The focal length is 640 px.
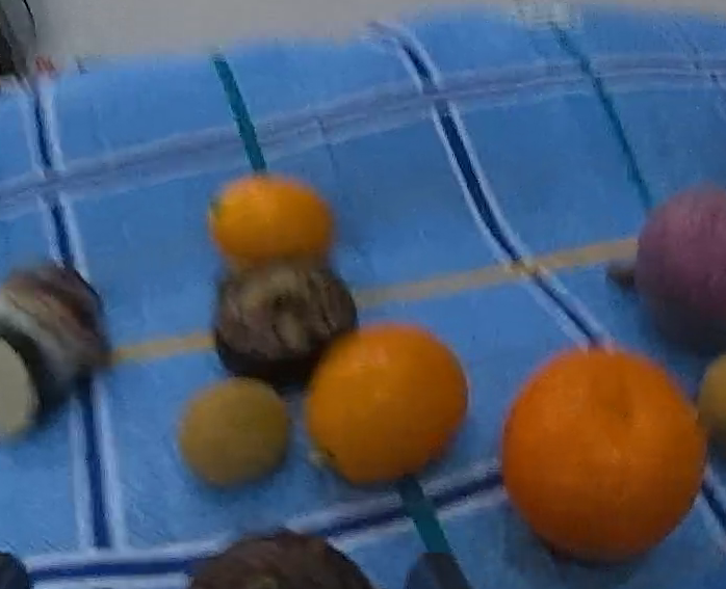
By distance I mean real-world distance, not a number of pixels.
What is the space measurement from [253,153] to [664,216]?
0.15m

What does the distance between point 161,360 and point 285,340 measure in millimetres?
48

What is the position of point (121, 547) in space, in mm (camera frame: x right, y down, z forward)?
(-58, 61, 137)

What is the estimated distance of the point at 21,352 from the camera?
0.527ft

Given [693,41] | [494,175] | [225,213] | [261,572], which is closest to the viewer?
[261,572]

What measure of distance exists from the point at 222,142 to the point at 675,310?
0.17 m

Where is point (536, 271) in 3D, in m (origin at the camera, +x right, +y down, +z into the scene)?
(0.063, -0.010, 0.225)

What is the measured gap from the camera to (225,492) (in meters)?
0.15

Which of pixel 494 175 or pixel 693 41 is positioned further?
pixel 693 41

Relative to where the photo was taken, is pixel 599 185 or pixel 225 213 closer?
pixel 225 213

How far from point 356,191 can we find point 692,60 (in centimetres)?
20.1

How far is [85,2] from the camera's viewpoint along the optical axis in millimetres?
1338

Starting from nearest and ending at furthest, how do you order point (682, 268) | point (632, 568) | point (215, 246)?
1. point (632, 568)
2. point (682, 268)
3. point (215, 246)

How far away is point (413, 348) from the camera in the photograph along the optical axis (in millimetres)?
153

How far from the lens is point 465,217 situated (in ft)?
0.80

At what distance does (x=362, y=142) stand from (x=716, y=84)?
0.20 meters

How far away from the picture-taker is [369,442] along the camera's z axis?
0.14 meters

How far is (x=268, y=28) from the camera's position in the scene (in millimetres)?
1264

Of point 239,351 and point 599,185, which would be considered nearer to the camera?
point 239,351

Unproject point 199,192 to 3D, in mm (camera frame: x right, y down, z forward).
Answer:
(-59, -39, 230)

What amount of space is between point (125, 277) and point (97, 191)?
0.126ft

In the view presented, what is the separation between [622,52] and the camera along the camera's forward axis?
0.28 metres

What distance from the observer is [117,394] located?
0.18m
